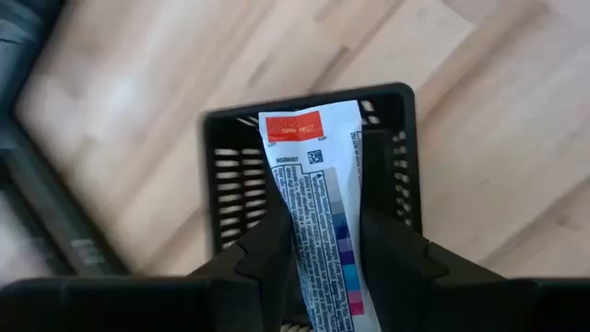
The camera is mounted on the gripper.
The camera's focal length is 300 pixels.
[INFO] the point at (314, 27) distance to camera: 19.3 centimeters.
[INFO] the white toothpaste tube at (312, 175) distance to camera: 9.7 centimeters.
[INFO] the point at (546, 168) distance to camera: 15.3 centimeters.
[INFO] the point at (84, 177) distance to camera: 27.9 centimeters.
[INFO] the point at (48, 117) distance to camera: 29.2 centimeters.
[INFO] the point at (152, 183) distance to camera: 24.9 centimeters.
